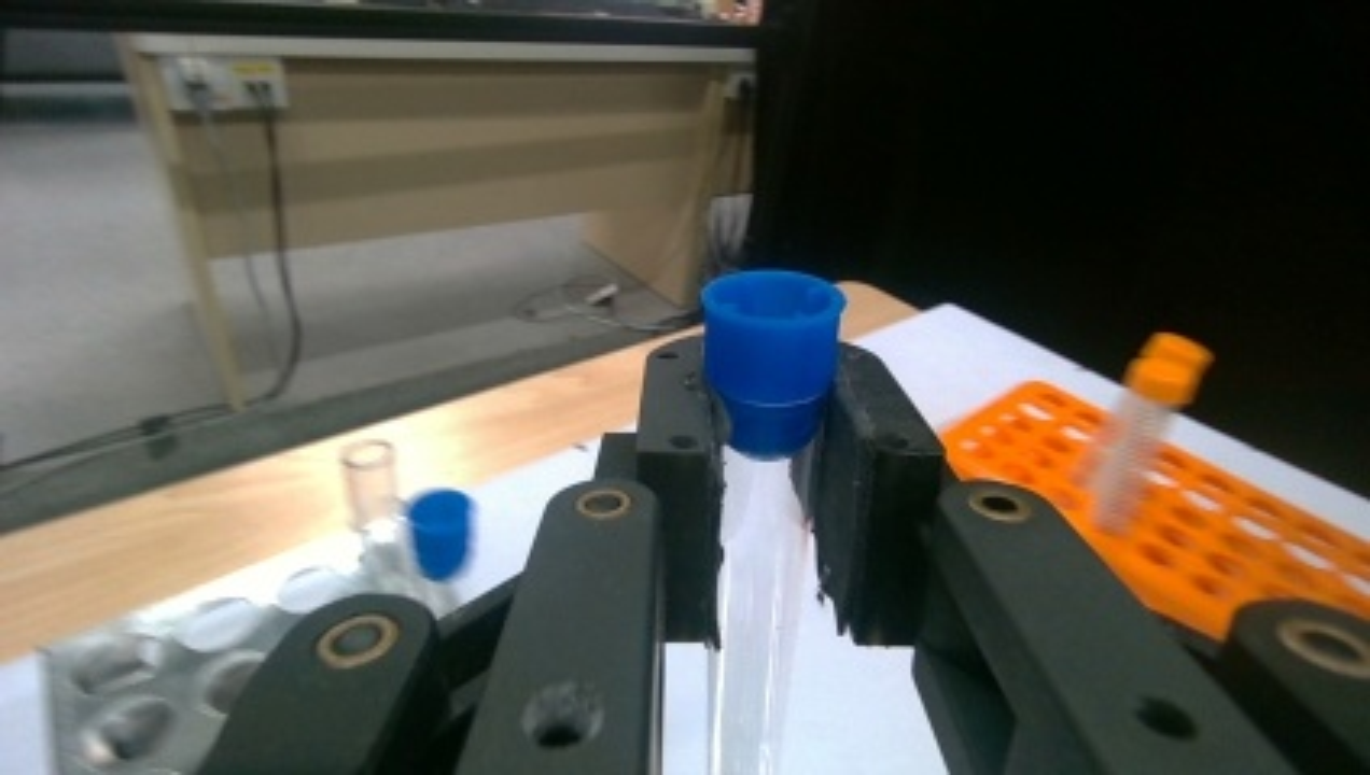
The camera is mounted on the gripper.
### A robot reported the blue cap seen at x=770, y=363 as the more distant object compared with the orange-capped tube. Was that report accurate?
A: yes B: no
B: no

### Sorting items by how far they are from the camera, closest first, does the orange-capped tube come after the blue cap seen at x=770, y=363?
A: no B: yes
B: yes

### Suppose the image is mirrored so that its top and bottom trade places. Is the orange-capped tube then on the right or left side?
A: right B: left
A: right

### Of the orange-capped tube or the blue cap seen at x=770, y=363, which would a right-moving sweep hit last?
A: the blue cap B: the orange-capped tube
B: the orange-capped tube

